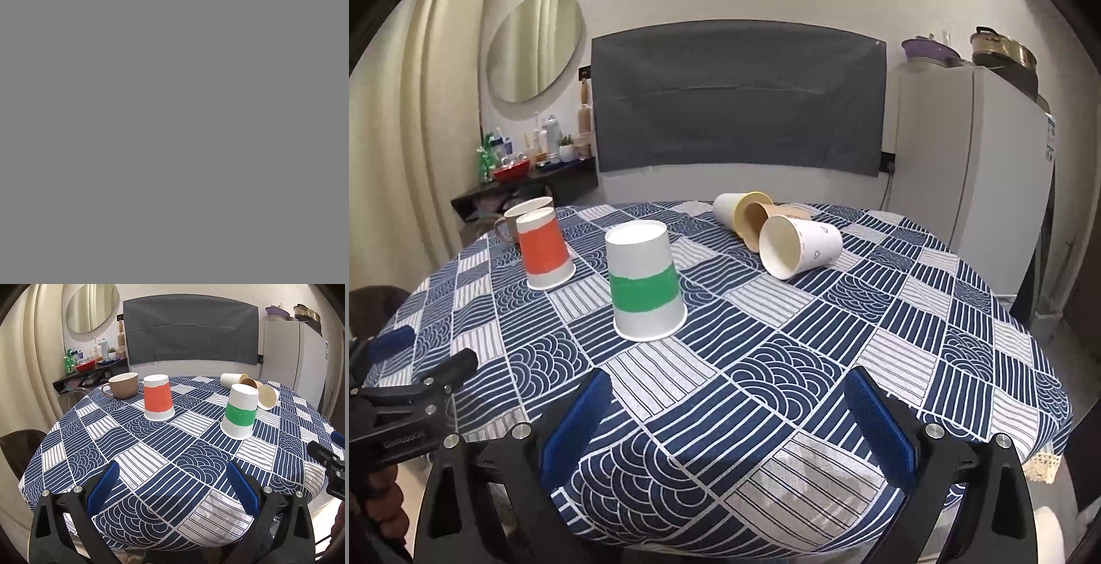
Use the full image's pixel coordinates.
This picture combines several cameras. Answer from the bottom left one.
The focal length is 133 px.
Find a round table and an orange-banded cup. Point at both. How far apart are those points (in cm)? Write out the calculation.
Round table: at (64, 435), depth ≈ 26.4 cm
Orange-banded cup: at (158, 400), depth ≈ 27.4 cm
Gap in the image plane ≈ 26.4 cm
Depth gap = 27.4 − 26.4 = 1.0 cm
Distance = √(gap in the image plane² + depth gap²) = √(26.4² + 1.0²) = 26.4 cm
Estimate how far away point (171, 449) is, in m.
0.224
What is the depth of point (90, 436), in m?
0.257
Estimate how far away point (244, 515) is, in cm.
11.8
